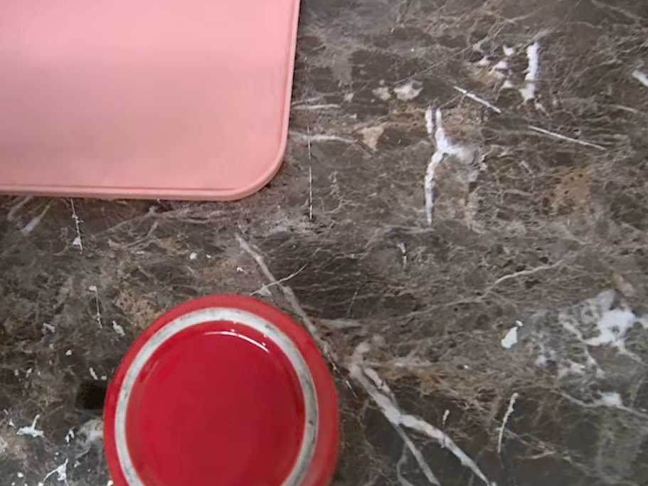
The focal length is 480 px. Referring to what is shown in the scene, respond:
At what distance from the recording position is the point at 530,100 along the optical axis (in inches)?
11.97

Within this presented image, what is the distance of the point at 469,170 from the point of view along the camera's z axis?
287 millimetres

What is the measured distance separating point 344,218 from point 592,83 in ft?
0.52

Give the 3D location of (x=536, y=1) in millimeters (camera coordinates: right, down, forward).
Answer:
(127, -136, 333)

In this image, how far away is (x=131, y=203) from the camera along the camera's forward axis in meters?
0.28

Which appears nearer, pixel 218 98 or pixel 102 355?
pixel 102 355

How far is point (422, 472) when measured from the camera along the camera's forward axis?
0.23 m

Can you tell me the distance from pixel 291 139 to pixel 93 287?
14.4 centimetres

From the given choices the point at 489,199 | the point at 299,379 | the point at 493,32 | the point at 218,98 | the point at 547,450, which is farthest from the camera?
the point at 493,32

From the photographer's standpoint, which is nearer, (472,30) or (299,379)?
(299,379)

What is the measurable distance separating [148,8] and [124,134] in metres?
0.10

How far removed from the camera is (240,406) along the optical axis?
0.15 meters

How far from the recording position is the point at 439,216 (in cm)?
27.6

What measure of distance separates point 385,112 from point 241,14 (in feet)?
0.39

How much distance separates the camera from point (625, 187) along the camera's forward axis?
283 millimetres

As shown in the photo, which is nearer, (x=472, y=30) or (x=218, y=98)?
(x=218, y=98)

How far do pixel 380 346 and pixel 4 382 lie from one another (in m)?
0.21

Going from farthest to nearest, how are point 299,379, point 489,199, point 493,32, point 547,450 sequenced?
point 493,32
point 489,199
point 547,450
point 299,379

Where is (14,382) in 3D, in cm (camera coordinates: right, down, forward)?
(-17.1, 7.2, 23.5)

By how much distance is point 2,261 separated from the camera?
263 mm

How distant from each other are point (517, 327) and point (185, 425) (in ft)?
0.57

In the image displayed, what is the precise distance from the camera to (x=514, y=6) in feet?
1.09

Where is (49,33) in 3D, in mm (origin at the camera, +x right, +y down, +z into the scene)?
(-197, -139, 327)
